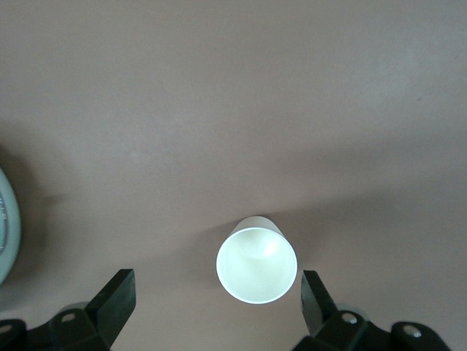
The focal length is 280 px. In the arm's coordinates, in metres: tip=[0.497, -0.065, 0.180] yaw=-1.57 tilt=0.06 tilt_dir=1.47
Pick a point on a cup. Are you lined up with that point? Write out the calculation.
Cup: pixel (257, 259)
Going straight down, the gripper lands at: (236, 216)
Error right in the image ≈ 0.025 m
Error up in the image ≈ -0.053 m
Image right, in the arm's axes = (cos(yaw), sin(yaw)) = (cos(-1.57), sin(-1.57)) = (0.001, -1.000)
Image up, in the arm's axes = (-sin(yaw), cos(yaw)) = (1.000, 0.001)
Move = error right × image right + error up × image up = 0.025 × (0.001, -1.000) + (-0.053) × (1.000, 0.001) = (-0.053, -0.025) m
Target = tip + move = (0.497, -0.065) + (-0.053, -0.025) = (0.444, -0.090) m
Length of the move = √((-0.053)² + (-0.025)²) = 0.059 m
Lined up (within 0.02 m)? 0.059 ≥ 0.02, so no
